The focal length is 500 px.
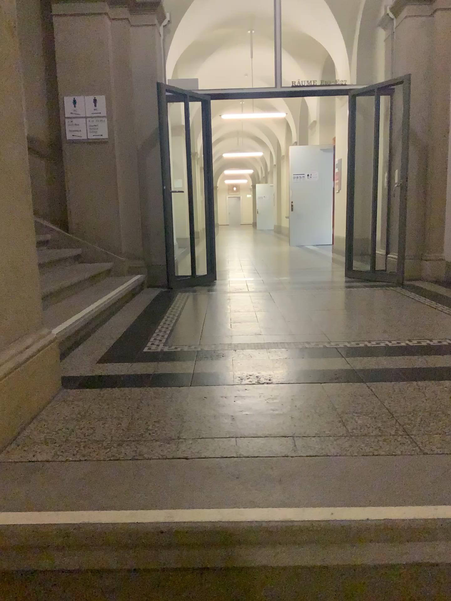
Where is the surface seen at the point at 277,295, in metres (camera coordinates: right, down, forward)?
(0.49, 0.02, 4.62)

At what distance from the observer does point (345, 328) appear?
3.34 meters

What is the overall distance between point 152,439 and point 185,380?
645mm

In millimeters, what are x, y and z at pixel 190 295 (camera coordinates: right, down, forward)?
(-332, 19, 4832)

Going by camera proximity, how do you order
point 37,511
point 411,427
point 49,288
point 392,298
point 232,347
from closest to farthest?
1. point 37,511
2. point 411,427
3. point 232,347
4. point 49,288
5. point 392,298

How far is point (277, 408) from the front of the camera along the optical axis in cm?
201

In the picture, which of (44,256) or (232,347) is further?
(44,256)

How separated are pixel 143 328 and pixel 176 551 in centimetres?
228

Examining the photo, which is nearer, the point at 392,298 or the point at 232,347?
the point at 232,347

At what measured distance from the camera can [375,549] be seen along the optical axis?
4.31 ft

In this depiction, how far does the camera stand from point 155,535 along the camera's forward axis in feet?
4.21

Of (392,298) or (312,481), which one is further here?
(392,298)

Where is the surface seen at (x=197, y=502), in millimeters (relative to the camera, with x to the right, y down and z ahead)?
(-74, 564, 1349)

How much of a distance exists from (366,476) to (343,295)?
320 cm

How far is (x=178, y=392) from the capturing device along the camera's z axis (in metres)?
2.24

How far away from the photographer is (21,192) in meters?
1.97

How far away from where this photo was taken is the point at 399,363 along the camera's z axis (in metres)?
2.53

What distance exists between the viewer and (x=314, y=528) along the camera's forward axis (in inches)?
50.2

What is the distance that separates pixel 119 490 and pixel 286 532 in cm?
48

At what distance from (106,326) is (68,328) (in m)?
0.96

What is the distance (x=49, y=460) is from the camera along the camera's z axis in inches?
63.5

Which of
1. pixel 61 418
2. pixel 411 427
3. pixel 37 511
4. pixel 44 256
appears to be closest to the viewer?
pixel 37 511

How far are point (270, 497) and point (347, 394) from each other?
2.90 feet
